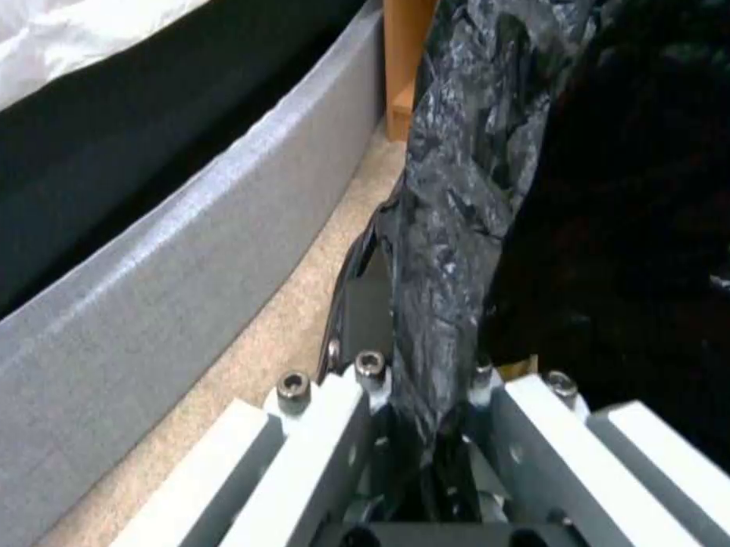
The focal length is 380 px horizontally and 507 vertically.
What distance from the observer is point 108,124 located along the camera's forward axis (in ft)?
1.28

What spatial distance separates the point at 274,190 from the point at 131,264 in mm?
204

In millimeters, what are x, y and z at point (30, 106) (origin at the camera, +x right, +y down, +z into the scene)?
(-294, -110, 328)

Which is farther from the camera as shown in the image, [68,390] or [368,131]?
[368,131]

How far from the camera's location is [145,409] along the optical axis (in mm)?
472

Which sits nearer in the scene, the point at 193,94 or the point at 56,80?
the point at 56,80

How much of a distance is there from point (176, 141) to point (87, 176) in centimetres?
10.2

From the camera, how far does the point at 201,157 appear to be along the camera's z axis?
0.49 meters

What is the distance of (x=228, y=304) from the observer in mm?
530

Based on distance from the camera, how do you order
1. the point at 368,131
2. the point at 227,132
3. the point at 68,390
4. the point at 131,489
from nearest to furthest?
the point at 68,390 < the point at 131,489 < the point at 227,132 < the point at 368,131

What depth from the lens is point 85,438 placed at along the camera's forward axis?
423 millimetres

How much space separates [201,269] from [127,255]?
85 millimetres

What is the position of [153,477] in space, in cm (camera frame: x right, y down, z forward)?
(-25.8, 18.7, 45.9)

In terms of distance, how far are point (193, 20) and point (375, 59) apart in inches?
16.29

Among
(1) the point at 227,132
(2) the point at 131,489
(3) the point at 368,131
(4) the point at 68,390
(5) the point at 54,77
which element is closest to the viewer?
(5) the point at 54,77

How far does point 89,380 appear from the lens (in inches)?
16.01

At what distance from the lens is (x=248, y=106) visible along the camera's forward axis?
1.775 feet

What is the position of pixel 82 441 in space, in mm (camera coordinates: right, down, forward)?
(-318, 142, 422)

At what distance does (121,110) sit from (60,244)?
120 mm

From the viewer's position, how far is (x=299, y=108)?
572 mm

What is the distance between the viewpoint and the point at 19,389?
358 millimetres

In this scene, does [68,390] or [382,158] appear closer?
[68,390]

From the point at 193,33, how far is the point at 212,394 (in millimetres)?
344
